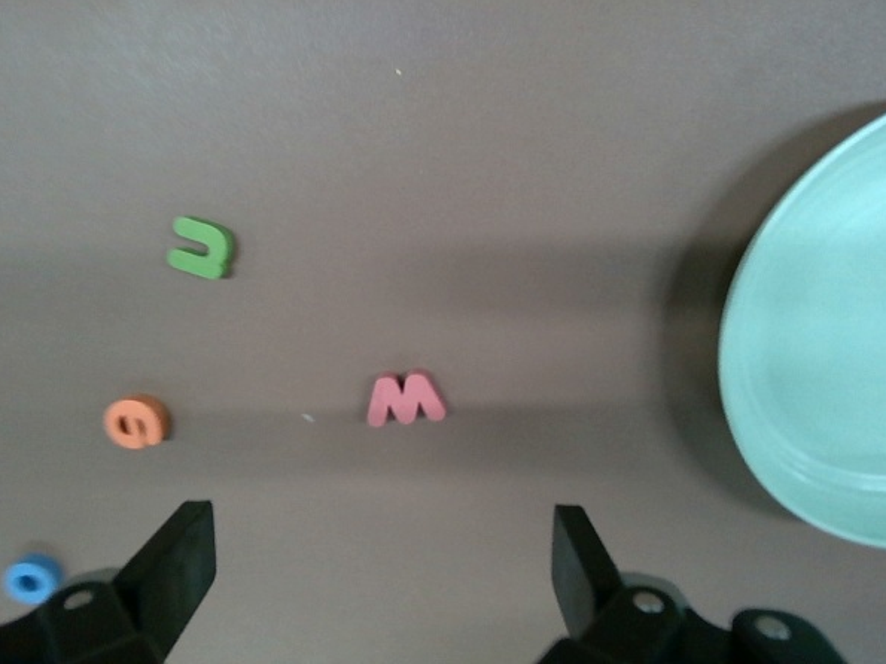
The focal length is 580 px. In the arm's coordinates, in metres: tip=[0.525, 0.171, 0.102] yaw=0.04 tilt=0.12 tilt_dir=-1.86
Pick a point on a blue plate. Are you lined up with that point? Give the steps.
Blue plate: at (807, 366)
Going straight down, the gripper lands at: (408, 389)
Error right in the picture ≈ 0.179 m
Error up in the picture ≈ 0.010 m
Picture right, in the arm's axes = (cos(yaw), sin(yaw)) = (cos(0.04), sin(0.04)) = (0.999, 0.040)
Picture up, in the arm's axes = (-sin(yaw), cos(yaw)) = (-0.040, 0.999)
Move = error right * picture right + error up * picture up = 0.179 * (0.999, 0.040) + 0.010 * (-0.040, 0.999) = (0.178, 0.017) m
Goal = tip + move = (0.525, 0.171) + (0.178, 0.017) = (0.703, 0.188) m
Distance to move = sqrt(0.178^2 + 0.017^2) = 0.179 m
Lined up (within 0.02 m)? 0.179 >= 0.02, so no
